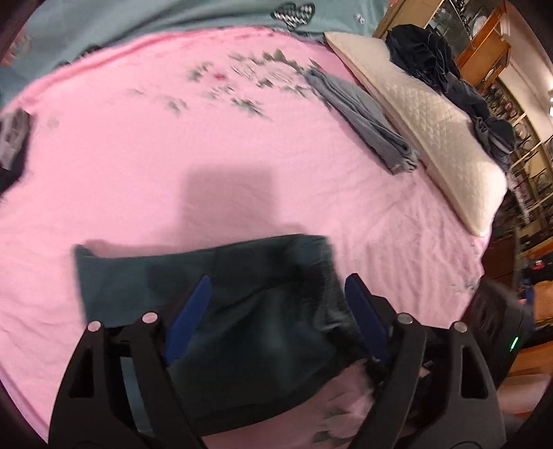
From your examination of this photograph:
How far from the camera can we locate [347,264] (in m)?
0.232

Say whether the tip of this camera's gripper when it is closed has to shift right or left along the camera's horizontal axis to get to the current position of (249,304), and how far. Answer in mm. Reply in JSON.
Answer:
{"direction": "left", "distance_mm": 22}

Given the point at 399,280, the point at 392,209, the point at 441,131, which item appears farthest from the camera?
the point at 441,131

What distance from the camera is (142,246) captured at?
17.9cm

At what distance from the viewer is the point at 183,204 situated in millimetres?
208

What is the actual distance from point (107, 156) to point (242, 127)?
187 millimetres

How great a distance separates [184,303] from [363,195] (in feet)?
0.884

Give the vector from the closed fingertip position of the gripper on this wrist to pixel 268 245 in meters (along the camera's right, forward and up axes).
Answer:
(-0.006, 0.052, 0.013)

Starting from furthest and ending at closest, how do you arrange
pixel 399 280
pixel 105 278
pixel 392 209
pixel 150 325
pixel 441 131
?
pixel 441 131, pixel 392 209, pixel 399 280, pixel 105 278, pixel 150 325

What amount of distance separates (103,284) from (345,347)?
9.02 inches

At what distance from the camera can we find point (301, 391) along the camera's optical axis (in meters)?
0.142

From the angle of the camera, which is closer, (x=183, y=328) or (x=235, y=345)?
(x=183, y=328)

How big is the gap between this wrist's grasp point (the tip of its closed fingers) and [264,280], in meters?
0.049

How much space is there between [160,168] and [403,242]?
1.104ft

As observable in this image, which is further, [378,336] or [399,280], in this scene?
[399,280]

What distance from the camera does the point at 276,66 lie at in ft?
1.152

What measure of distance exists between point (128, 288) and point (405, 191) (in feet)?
1.370

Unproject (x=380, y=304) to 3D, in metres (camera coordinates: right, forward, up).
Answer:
(0.046, 0.080, -0.037)

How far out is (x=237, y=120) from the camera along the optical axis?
270 millimetres

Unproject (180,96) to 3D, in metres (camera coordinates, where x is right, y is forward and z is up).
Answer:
(-0.144, 0.257, 0.186)

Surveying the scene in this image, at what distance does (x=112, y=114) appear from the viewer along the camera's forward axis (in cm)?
21.2

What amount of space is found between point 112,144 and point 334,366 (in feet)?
1.166

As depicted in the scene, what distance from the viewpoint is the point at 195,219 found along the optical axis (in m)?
0.206

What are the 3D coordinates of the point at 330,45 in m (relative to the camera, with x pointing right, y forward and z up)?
(0.163, 0.463, 0.528)

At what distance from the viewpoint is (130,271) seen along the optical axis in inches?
6.30

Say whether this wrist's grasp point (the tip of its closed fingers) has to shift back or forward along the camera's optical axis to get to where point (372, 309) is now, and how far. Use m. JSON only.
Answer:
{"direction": "back", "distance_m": 0.052}

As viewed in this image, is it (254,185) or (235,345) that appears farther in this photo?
(254,185)
